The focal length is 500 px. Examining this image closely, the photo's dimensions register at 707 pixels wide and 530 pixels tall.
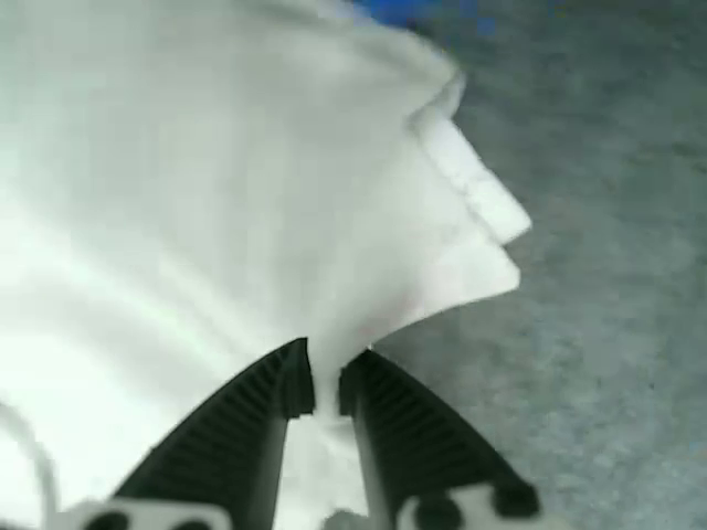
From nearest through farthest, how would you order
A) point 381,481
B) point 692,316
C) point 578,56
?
point 381,481 → point 578,56 → point 692,316

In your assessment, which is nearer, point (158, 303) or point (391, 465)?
point (391, 465)

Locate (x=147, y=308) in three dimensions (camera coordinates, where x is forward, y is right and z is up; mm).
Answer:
(165, -67, -14)

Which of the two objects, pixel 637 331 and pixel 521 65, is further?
pixel 637 331

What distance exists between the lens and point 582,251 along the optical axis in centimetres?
14.2

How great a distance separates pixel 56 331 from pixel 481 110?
149 mm

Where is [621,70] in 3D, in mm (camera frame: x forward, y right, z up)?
(124, 67, 49)

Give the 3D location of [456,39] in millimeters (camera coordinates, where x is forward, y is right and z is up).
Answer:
(122, 26, 55)

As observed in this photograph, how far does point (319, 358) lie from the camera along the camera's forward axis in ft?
0.478

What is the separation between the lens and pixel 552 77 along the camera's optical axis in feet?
0.409

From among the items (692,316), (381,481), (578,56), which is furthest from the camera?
(692,316)

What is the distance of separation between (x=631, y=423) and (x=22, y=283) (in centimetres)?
20.3

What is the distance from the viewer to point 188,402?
175 millimetres

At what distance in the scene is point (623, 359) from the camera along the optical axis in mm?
156

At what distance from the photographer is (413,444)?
10.6 cm

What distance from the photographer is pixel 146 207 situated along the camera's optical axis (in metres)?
0.154

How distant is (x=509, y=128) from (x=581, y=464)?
0.119m

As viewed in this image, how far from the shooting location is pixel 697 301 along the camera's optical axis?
147 millimetres

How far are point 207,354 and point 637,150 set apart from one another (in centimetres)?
14.4

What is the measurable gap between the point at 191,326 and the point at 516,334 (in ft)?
0.345

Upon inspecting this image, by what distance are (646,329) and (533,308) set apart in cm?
3.5

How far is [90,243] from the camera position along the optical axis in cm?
15.7
